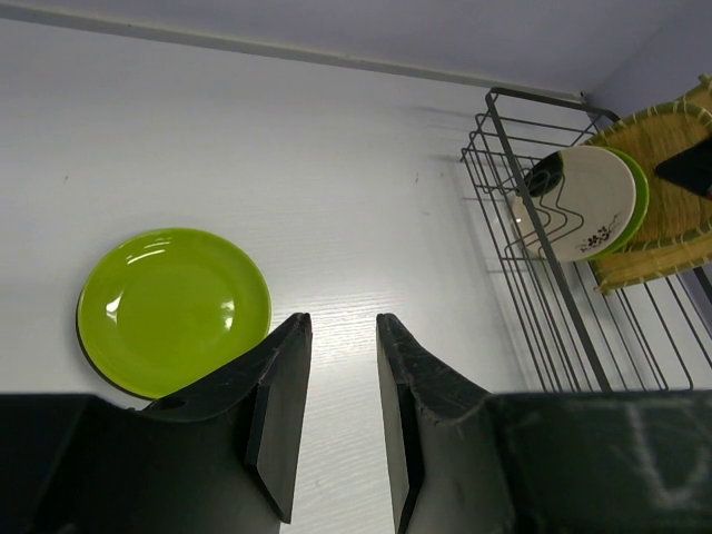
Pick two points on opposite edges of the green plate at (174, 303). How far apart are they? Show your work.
True size ≈ 14.7 cm
Opposite edges: (85, 353), (251, 260)
Size in the image = sqrt((251 - 85)^2 + (353 - 260)^2) = 190 px
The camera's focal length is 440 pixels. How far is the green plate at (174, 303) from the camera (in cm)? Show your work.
Distance from the camera = focal length * true size / size in the image = 440 * 14.7 / 190 = 34.0 cm
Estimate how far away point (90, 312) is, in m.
0.336
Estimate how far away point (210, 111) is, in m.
0.487
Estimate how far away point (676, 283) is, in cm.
70.4
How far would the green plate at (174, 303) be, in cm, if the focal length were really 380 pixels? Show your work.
Distance from the camera = focal length * true size / size in the image = 380 * 14.7 / 190 = 29.4 cm
